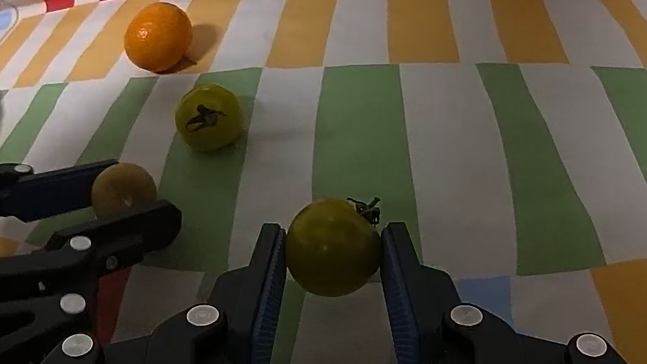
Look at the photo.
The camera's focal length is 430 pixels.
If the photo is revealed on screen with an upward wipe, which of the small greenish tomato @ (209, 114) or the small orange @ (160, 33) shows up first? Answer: the small greenish tomato
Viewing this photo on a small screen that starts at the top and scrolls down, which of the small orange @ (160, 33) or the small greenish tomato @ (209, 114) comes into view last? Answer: the small greenish tomato
